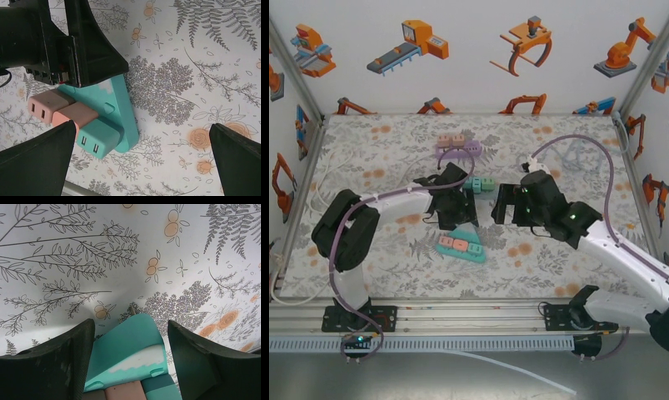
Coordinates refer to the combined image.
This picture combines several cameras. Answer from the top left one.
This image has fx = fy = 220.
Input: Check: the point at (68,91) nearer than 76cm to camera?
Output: Yep
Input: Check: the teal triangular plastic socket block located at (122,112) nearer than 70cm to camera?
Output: Yep
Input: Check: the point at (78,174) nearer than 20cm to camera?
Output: Nope
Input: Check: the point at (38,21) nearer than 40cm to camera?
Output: Yep
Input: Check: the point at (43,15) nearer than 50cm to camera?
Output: Yep
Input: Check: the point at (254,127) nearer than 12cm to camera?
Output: Nope
